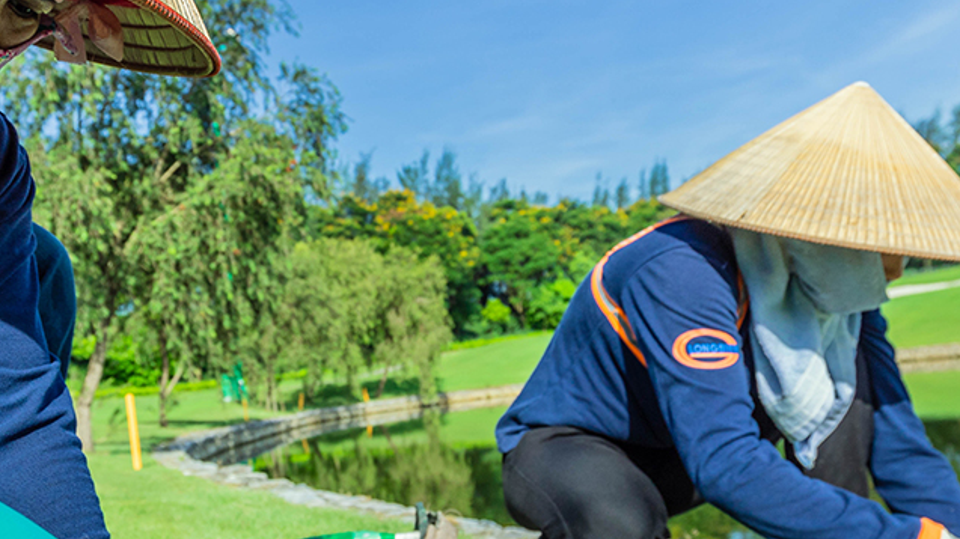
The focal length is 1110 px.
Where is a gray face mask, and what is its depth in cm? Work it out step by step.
Position in the image: (807, 328)
Opposite edges: (804, 243), (810, 467)
Apparent size = √((810 - 804)² + (467 - 243)²) = 224 px
True size ≈ 25.9 cm
Depth = focal length × true size / apparent size = 1110 × 25.9 / 224 = 128.3 cm
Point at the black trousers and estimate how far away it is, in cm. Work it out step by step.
Position in the image: (644, 494)
Opposite edges: (508, 511), (868, 479)
Apparent size = √((868 - 508)² + (511 - 479)²) = 361 px
True size ≈ 43.1 cm
Depth = focal length × true size / apparent size = 1110 × 43.1 / 361 = 132.5 cm
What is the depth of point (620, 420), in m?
1.373
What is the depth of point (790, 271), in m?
1.271
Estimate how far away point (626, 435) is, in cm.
138.3
